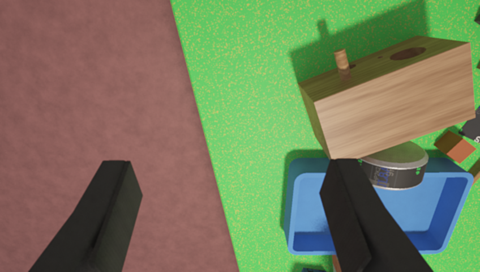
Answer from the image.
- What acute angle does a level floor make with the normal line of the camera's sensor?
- 66 degrees.
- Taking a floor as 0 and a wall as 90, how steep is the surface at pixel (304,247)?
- 90 degrees.
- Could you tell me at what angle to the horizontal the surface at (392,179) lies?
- 16 degrees.
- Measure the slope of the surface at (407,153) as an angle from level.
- 90 degrees.
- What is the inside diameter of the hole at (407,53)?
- 33 mm.
